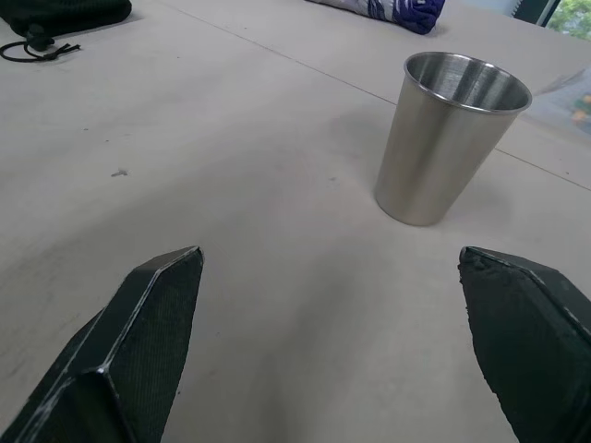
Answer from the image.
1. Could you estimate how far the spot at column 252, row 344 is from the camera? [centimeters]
I'd say 14.3 cm.
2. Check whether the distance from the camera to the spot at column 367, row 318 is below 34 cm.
Yes
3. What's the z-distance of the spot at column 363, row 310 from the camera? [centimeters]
Looks like 16.3 cm.
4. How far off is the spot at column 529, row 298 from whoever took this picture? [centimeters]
About 7.0 cm.
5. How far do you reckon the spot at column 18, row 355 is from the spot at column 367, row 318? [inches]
Estimated: 5.4 in.
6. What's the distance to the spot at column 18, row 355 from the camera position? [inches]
Depth: 5.2 in.
